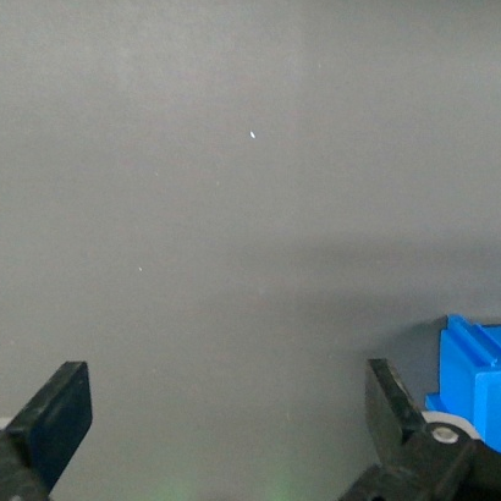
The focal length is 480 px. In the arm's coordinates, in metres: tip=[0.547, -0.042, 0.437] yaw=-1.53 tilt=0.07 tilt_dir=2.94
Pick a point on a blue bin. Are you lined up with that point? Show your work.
Blue bin: pixel (490, 372)
Where the gripper would land: (256, 209)
Gap right in the image ≈ 0.243 m
Gap up in the image ≈ -0.156 m
Image right, in the arm's axes = (cos(yaw), sin(yaw)) = (cos(-1.53), sin(-1.53)) = (0.041, -0.999)
Image up, in the arm's axes = (-sin(yaw), cos(yaw)) = (0.999, 0.041)
Move = gap right × image right + gap up × image up = 0.243 × (0.041, -0.999) + (-0.156) × (0.999, 0.041) = (-0.146, -0.249) m
Goal = tip + move = (0.547, -0.042) + (-0.146, -0.249) = (0.401, -0.291) m
Distance to move = √((-0.146)² + (-0.249)²) = 0.289 m
Lined up (within 0.02 m)? 0.289 ≥ 0.02, so no
